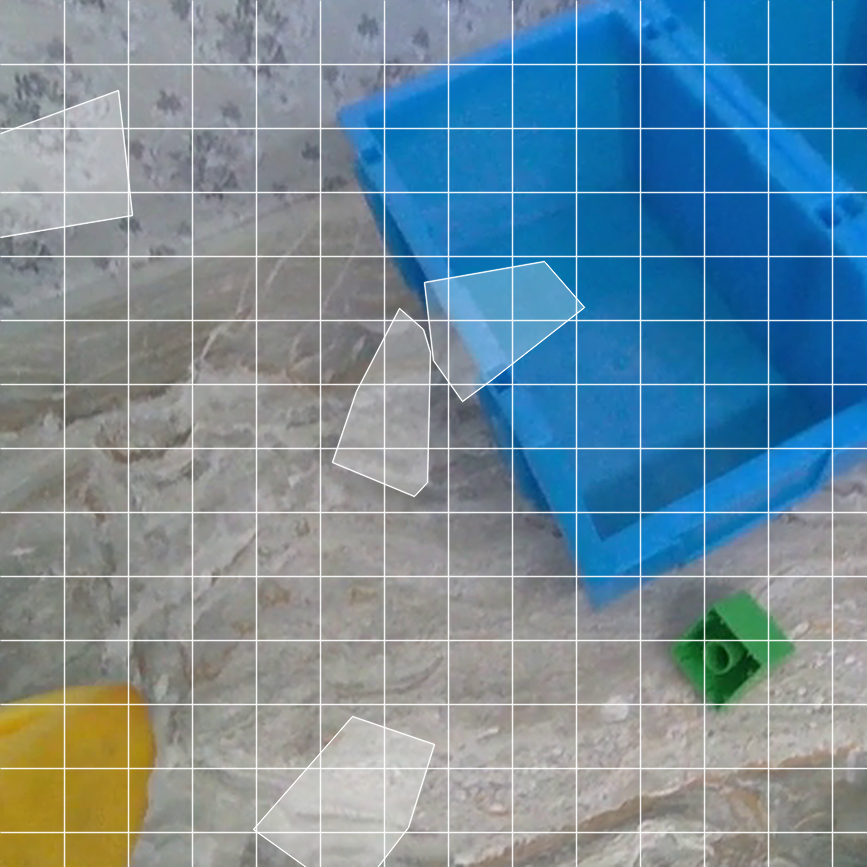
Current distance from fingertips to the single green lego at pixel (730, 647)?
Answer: 26.3 centimeters.
